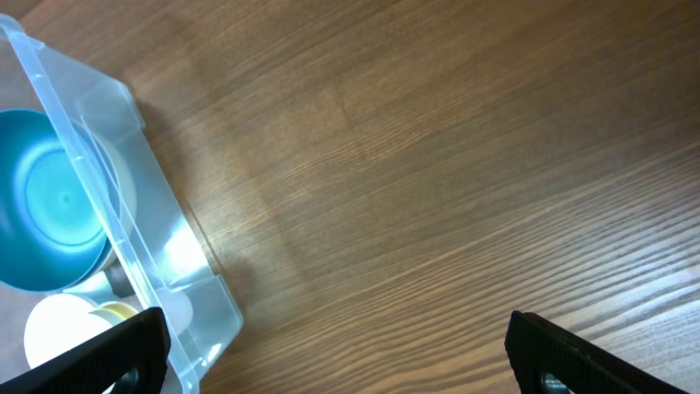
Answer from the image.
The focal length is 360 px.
From the fingertips, how far forward (along the gripper axis) is the container at (161, 277)?
(A) 288 mm
(B) 191 mm
-> B
Would lining up on the container at (161, 277) mean heading right?
(A) Yes
(B) No
-> B
